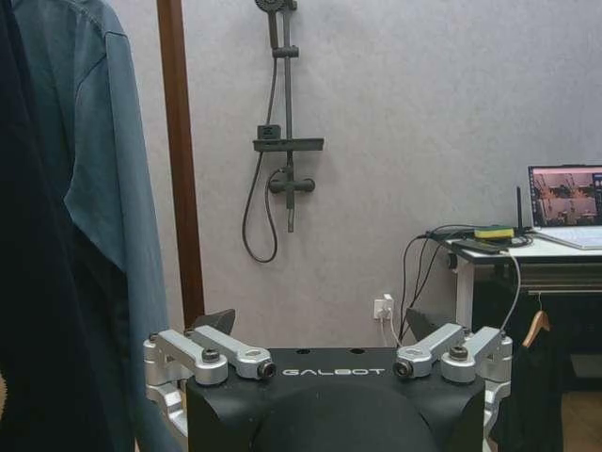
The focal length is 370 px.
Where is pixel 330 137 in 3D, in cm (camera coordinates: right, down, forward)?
(11.4, -38.3, 152.8)

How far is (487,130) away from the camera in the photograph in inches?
58.63

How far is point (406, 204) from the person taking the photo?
5.088 ft

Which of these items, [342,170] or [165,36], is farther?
[342,170]

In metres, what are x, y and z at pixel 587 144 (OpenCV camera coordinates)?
(1.143, -0.347, 1.476)

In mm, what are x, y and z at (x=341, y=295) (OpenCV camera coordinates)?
(170, 281, 1622)

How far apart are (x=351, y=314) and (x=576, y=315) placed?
31.90 inches

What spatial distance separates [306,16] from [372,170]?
66.9 cm

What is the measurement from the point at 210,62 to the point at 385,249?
1062 millimetres

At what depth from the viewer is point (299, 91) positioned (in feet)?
4.952

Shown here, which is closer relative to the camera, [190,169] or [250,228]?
[190,169]

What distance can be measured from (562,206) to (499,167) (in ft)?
0.942

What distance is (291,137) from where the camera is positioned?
58.50 inches

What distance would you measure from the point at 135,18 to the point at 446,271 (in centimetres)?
166.2

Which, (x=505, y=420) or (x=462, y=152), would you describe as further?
(x=462, y=152)

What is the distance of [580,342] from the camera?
52.34 inches

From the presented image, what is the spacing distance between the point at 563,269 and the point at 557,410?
17.29 inches

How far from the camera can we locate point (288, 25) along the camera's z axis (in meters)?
1.427

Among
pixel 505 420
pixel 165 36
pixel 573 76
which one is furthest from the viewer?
pixel 573 76

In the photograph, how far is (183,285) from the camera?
2.751 ft

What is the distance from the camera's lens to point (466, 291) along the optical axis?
134.0 centimetres

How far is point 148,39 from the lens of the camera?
151.1cm

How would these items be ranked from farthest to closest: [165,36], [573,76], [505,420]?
1. [573,76]
2. [505,420]
3. [165,36]
